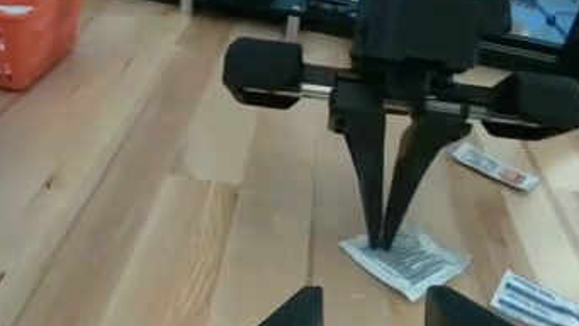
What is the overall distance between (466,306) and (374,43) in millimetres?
183

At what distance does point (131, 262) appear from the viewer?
0.917 ft

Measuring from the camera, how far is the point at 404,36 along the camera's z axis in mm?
251

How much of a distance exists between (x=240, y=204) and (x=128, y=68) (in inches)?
7.61

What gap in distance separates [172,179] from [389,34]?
164mm

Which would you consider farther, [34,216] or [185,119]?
[185,119]

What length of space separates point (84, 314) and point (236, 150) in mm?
168

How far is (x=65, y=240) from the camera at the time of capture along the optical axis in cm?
28.6

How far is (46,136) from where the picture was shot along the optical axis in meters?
0.363

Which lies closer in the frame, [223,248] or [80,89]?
[223,248]

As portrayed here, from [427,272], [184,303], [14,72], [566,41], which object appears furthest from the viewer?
[566,41]

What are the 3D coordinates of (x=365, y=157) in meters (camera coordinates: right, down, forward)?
(0.043, -0.003, 0.304)

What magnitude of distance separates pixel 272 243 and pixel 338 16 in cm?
36.5

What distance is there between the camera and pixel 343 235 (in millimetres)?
324

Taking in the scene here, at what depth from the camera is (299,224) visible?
1.067 ft

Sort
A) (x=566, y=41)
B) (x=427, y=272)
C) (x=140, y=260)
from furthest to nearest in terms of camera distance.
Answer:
1. (x=566, y=41)
2. (x=427, y=272)
3. (x=140, y=260)

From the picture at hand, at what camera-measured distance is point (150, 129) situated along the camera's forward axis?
390 mm

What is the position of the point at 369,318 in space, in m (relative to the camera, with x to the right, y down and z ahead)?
(0.040, 0.078, 0.270)

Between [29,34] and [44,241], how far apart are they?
16.9 cm

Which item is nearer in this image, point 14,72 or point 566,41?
point 14,72

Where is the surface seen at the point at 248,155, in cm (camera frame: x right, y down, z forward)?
(-2.7, -0.4, 38.1)

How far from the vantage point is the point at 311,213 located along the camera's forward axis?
0.337m

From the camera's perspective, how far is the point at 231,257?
0.294 metres
